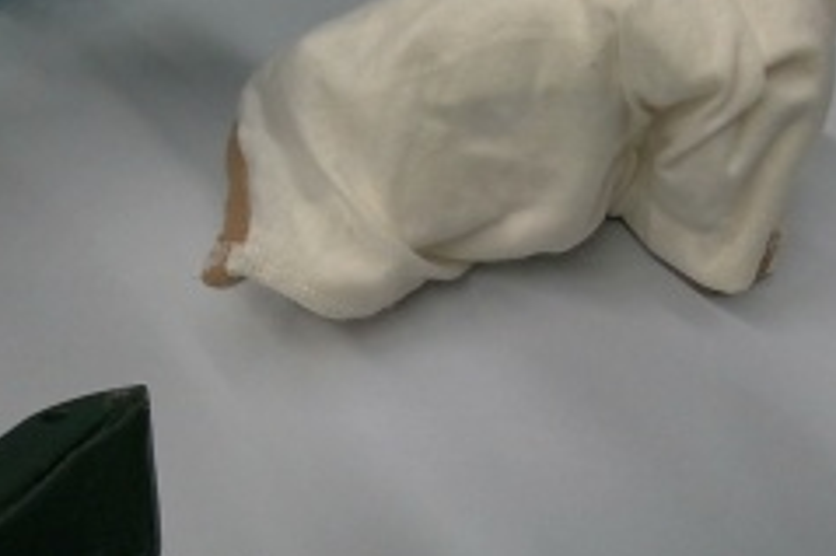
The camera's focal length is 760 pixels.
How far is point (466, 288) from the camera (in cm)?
19.7
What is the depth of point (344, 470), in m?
0.169
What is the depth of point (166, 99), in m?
0.265
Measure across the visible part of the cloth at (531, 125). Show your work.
True span ≈ 13.4 cm
Edge pixels: (236, 125), (820, 125)
Span in pixels = 820 - 236 = 584 px
